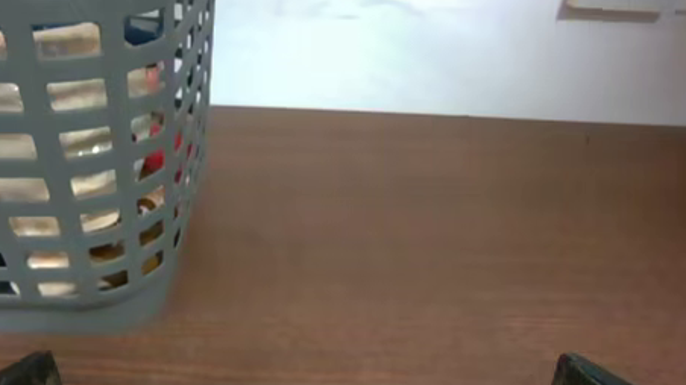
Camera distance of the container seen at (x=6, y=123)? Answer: 0.186 metres
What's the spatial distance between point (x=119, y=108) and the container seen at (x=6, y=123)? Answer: 0.043 metres
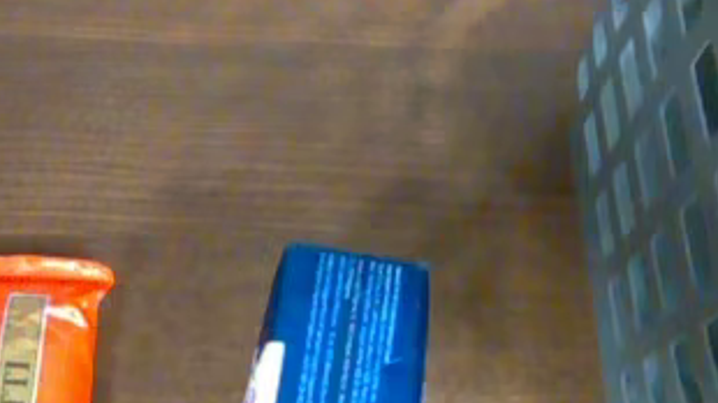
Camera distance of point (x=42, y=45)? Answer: 0.372 metres
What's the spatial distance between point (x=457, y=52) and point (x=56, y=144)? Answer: 0.202 metres
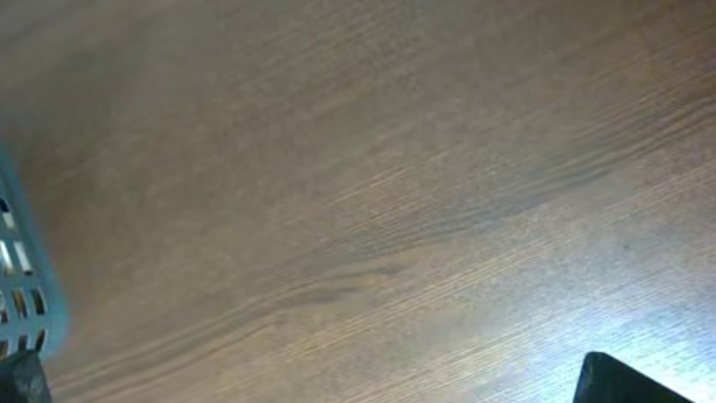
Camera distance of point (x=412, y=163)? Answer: 0.409 metres
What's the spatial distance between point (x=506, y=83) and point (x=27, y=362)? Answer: 0.384 metres
